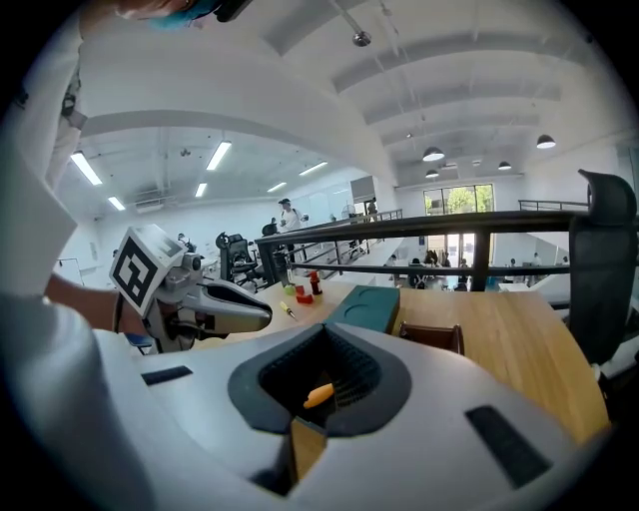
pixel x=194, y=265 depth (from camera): 157 mm
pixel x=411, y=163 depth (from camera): 5114 mm
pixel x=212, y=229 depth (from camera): 5022 mm
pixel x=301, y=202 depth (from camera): 5964 mm
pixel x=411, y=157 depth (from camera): 4967 mm
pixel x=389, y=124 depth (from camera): 3374 mm
